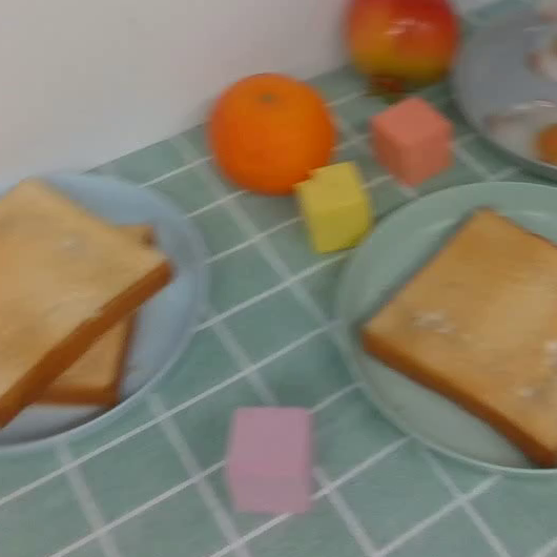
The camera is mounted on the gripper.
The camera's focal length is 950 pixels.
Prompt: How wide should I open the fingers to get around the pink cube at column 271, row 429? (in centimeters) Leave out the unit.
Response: 3.6

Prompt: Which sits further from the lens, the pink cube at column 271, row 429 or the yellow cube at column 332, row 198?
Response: yellow cube

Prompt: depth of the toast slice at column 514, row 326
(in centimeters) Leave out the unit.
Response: 47.9

